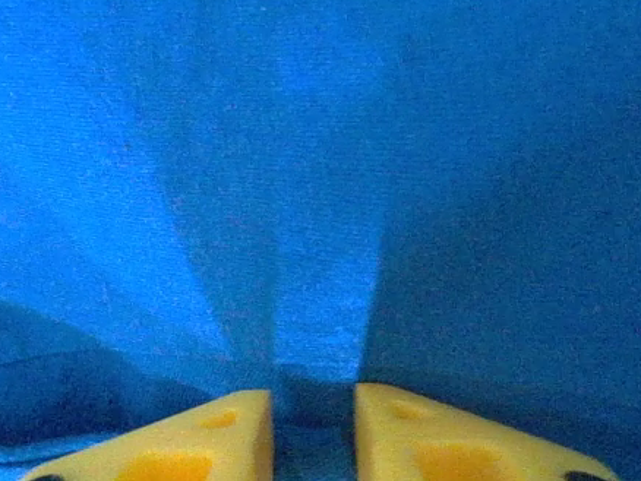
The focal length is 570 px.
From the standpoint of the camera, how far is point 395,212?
3.10 inches

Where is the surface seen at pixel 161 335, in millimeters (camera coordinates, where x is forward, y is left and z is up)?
(99, 27, -16)

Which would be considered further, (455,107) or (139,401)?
(139,401)

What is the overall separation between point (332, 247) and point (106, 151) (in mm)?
39

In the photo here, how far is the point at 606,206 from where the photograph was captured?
0.076 metres

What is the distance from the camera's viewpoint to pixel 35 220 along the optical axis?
98 millimetres

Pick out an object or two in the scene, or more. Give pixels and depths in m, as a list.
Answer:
- blue cloth (306,139): 0.079 m

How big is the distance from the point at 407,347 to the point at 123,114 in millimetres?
55

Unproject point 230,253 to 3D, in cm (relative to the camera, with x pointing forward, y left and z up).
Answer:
(8.7, 1.4, -0.2)

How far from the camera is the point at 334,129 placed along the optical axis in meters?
0.078

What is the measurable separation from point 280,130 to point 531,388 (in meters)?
0.052

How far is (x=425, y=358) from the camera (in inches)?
3.40

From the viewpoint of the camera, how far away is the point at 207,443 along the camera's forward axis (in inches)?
2.91

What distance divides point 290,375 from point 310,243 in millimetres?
23

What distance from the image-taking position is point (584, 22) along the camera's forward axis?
6.9cm

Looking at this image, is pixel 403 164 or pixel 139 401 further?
pixel 139 401

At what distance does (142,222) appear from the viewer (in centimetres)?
9.0

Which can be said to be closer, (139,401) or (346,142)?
(346,142)
